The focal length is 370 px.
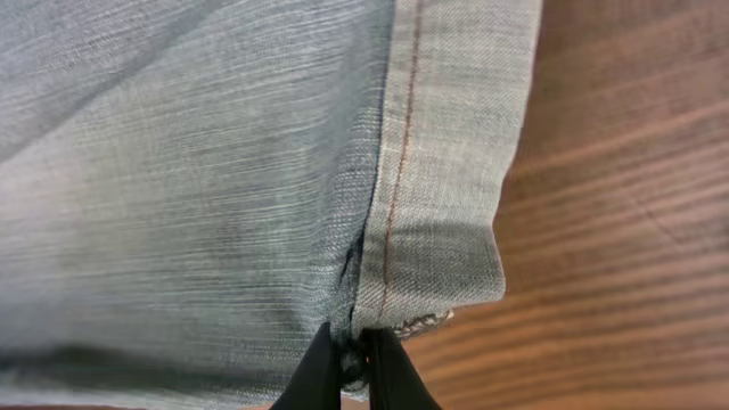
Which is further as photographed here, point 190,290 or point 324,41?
point 190,290

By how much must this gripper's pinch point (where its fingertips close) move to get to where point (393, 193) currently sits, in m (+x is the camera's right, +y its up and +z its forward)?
(0.010, 0.038, 0.021)

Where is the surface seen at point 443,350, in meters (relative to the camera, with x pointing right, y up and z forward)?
(0.033, -0.059, 0.148)

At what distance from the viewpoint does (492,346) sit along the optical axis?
0.144m

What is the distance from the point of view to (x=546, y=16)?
0.100 meters

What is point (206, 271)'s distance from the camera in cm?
14.8

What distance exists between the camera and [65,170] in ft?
0.465

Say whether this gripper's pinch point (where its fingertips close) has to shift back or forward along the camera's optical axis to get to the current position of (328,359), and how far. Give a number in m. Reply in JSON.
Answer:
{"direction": "back", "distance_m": 0.023}

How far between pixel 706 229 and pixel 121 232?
0.683 feet

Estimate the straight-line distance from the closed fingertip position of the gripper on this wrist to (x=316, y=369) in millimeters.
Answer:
29

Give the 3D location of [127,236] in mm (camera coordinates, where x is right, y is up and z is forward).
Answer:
(-94, -13, 148)

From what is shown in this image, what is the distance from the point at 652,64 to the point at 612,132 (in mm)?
20

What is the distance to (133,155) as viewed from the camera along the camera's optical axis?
0.440ft

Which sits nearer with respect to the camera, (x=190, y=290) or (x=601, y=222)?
(x=601, y=222)

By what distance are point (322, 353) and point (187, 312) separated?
0.357 ft

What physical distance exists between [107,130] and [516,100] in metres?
0.139

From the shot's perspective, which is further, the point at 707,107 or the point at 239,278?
the point at 239,278

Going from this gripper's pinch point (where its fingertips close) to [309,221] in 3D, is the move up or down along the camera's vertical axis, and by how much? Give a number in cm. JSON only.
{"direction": "up", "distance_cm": 2.9}

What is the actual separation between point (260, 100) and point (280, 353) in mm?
102

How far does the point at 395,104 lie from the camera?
10.8 centimetres

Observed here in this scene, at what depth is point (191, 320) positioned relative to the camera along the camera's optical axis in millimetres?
158

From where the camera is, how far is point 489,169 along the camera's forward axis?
4.57 inches

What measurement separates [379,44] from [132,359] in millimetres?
176

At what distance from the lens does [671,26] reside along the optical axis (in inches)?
3.79

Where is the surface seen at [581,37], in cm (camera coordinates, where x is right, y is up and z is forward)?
(6.0, 4.6, 10.0)
